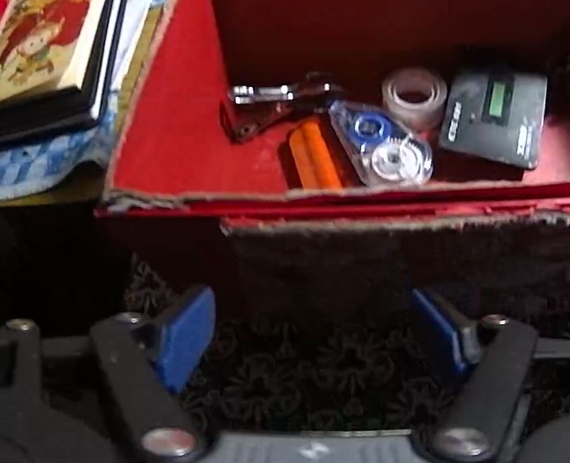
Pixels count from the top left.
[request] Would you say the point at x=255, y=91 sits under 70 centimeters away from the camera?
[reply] Yes.
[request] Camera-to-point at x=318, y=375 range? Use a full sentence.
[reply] The distance between the lens and the point at x=318, y=375 is 25.2 centimeters.
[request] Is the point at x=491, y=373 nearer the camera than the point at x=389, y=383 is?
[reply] Yes.
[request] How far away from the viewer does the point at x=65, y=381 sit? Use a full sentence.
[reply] The point at x=65, y=381 lies at roughly 8.8 centimeters from the camera.
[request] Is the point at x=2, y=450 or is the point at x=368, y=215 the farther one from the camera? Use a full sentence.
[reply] Looking at the point at x=2, y=450 and the point at x=368, y=215, the one further back is the point at x=368, y=215.
